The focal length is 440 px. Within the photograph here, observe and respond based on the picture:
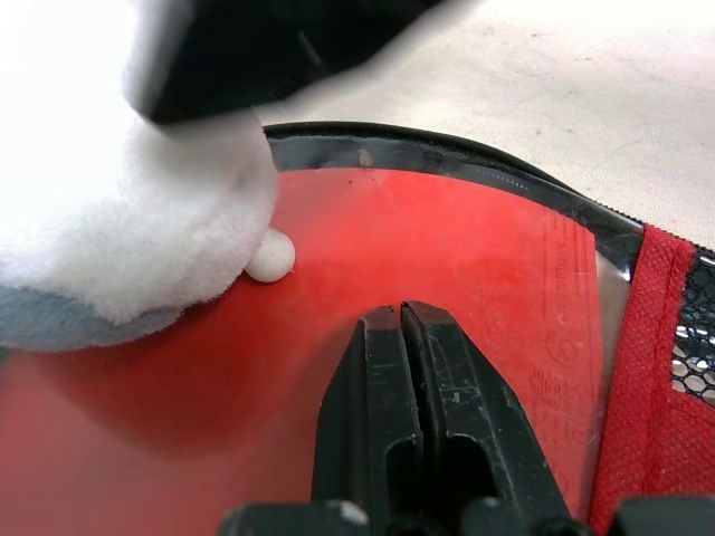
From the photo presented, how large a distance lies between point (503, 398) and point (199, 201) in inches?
2.25

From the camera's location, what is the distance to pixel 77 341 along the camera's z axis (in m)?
0.074

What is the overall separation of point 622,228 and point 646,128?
0.087 metres

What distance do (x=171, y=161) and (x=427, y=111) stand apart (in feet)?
0.453

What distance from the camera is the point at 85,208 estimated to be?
0.207ft

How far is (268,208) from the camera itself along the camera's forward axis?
0.285ft

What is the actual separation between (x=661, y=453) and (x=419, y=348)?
1.99 inches

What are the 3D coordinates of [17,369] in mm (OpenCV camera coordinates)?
(-81, 23, 103)

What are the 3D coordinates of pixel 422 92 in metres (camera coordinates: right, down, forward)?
(0.028, -0.078, 0.189)

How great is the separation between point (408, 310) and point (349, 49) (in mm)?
60

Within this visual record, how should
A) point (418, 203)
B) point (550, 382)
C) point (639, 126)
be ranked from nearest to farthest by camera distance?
point (550, 382) → point (418, 203) → point (639, 126)

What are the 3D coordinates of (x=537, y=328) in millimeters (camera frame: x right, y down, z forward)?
(41, 13, 102)

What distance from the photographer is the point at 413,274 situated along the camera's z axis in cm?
11.4

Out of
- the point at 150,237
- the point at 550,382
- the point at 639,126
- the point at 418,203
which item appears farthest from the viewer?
the point at 639,126

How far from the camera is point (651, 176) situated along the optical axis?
0.158 metres

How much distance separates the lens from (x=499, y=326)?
0.339ft

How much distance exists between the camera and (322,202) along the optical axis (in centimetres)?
12.8

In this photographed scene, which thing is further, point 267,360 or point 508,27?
point 508,27

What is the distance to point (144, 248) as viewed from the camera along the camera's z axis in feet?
0.224

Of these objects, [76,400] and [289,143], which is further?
[289,143]

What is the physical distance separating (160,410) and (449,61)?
18.6 centimetres

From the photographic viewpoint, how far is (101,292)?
2.62 inches

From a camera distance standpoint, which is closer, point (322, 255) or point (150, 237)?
point (150, 237)
